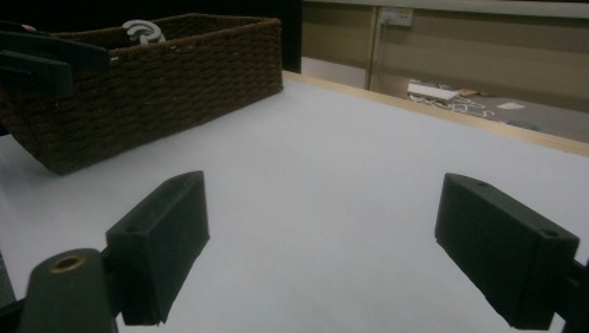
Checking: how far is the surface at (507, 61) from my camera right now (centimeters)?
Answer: Approx. 144.9 cm.
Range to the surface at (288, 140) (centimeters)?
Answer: Approx. 40.8 cm.
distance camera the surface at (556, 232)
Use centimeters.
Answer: Approx. 6.6 cm.
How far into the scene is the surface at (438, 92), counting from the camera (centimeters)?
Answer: Approx. 246.4 cm.
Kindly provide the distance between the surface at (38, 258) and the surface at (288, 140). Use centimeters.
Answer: Approx. 28.1 cm.
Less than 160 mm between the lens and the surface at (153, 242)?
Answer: Yes.
